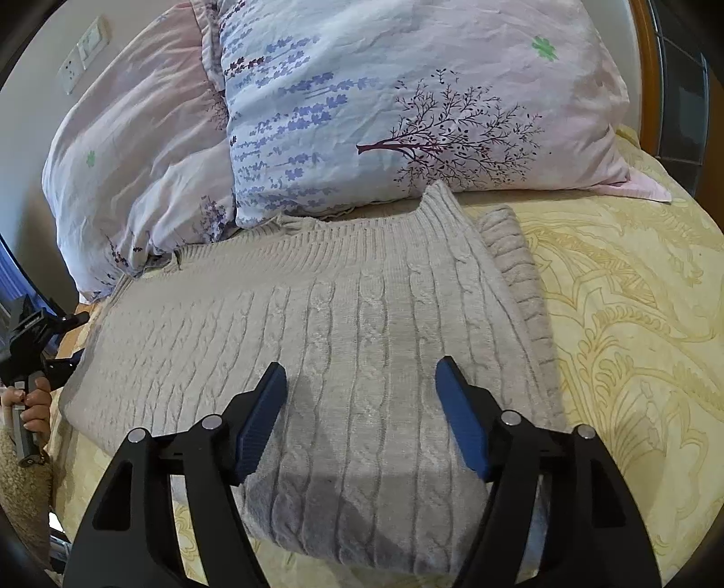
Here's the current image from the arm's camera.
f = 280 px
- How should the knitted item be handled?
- Grip it gently to avoid snagging
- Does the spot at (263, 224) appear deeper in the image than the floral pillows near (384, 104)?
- yes
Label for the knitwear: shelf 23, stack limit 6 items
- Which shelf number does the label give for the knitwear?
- Shelf 23
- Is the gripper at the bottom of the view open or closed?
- Open
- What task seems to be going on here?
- Someone appears to be using hand-held grippers to fold or arrange a knitted garment on a bed.
